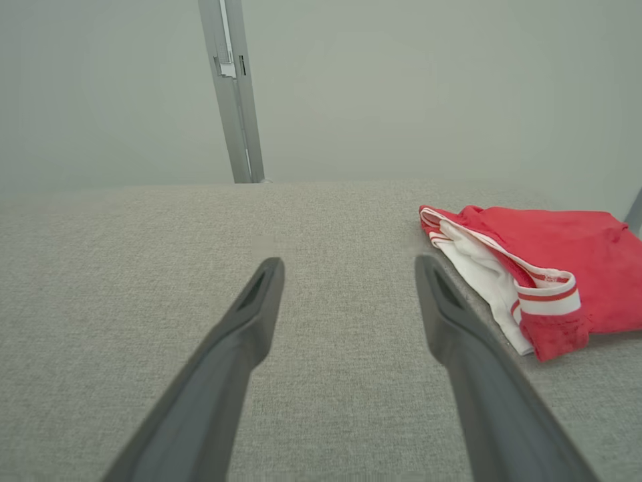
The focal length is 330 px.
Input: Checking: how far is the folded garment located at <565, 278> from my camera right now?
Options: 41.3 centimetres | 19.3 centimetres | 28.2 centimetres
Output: 19.3 centimetres
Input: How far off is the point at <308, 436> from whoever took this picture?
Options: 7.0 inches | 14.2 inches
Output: 7.0 inches
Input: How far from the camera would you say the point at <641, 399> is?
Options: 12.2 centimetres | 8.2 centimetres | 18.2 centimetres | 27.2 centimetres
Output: 18.2 centimetres
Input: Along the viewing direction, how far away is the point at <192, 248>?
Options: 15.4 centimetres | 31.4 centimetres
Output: 31.4 centimetres
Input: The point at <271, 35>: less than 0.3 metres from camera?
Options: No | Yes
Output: No
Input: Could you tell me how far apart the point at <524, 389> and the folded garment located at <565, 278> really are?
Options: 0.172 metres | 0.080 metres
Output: 0.172 metres
